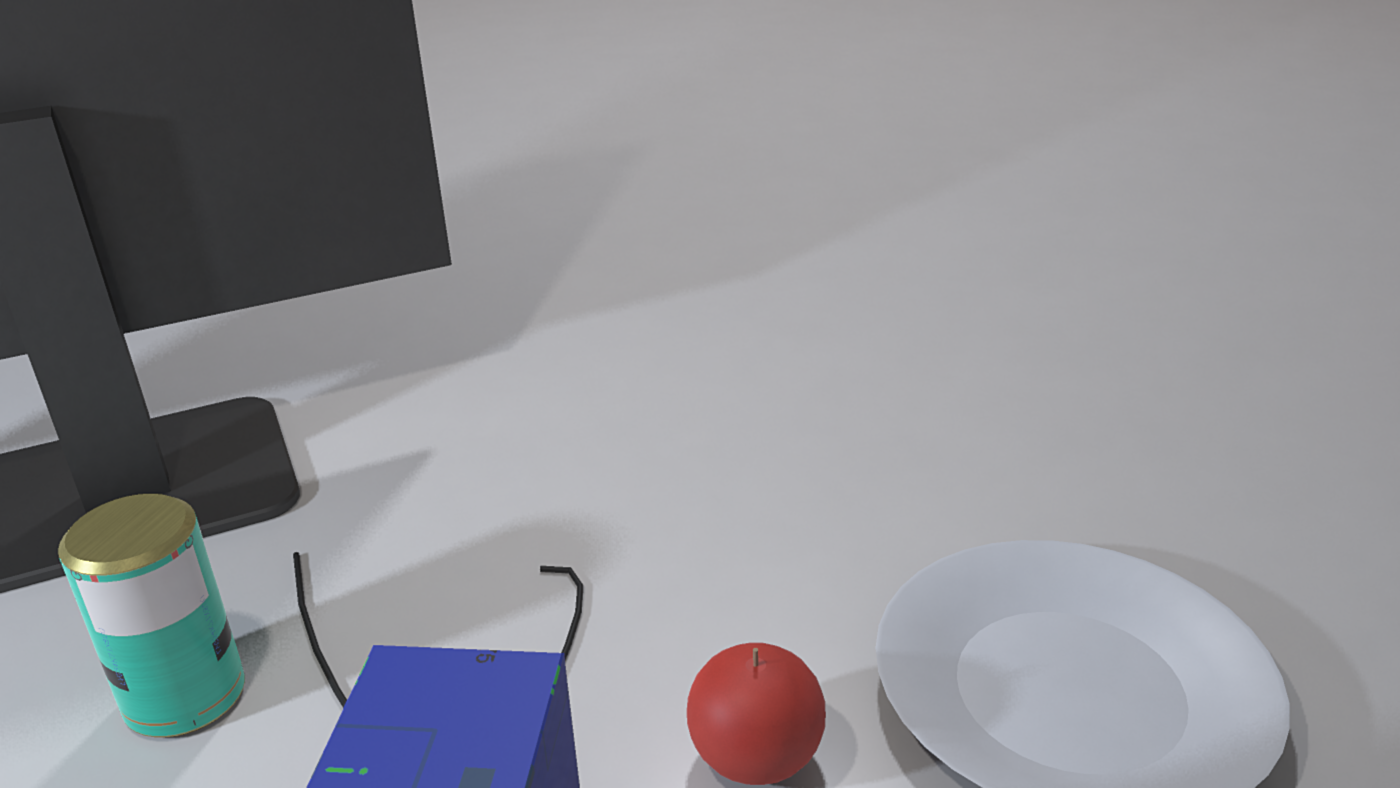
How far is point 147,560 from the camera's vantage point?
0.59 metres

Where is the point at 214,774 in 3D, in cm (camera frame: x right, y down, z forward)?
(-25.6, 20.1, 62.1)

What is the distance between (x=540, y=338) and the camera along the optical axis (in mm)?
1031

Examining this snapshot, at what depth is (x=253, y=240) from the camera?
0.80 m

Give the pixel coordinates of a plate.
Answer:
(1079, 672)

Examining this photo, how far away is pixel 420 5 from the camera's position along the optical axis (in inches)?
85.27

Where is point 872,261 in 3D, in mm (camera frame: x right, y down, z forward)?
(169, -129, 1148)

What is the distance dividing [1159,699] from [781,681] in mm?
221

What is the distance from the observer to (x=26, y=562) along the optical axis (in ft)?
2.51

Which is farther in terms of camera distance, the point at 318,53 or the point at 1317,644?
the point at 318,53

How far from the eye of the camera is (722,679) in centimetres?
58.3

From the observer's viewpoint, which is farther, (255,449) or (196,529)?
(255,449)

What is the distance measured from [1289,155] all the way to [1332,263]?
30.6 centimetres

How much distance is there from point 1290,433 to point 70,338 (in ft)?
2.79

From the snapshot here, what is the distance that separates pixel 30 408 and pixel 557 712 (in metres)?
0.74

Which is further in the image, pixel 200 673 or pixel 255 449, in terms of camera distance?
pixel 255 449

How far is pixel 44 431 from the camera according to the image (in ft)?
3.02

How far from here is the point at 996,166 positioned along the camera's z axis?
1.36 meters
